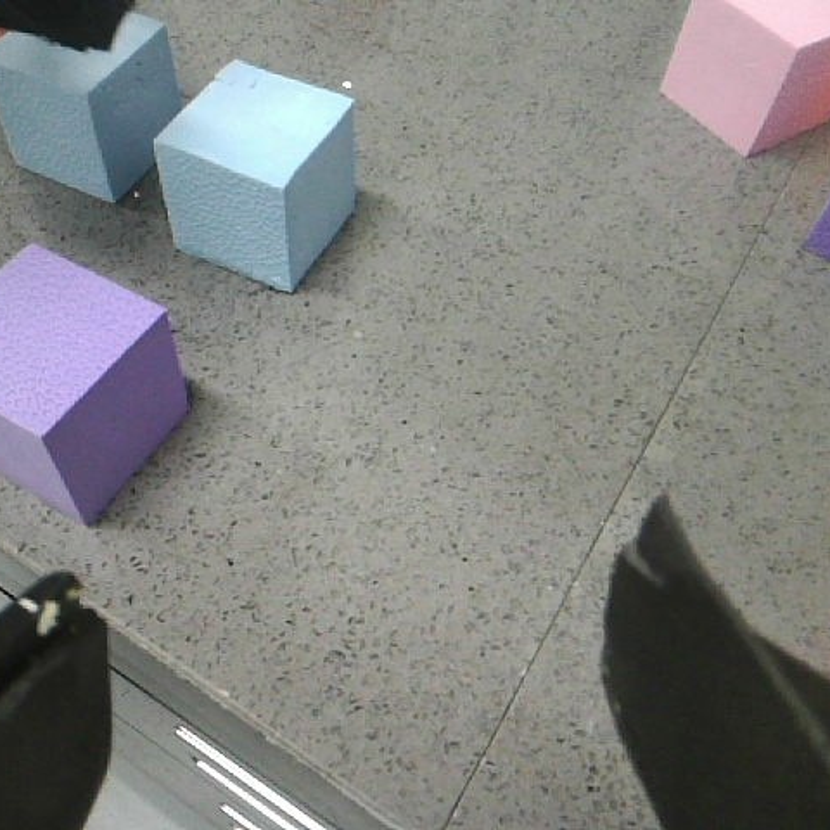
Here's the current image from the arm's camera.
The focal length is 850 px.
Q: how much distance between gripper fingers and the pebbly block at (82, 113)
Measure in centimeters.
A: 30.6 centimeters
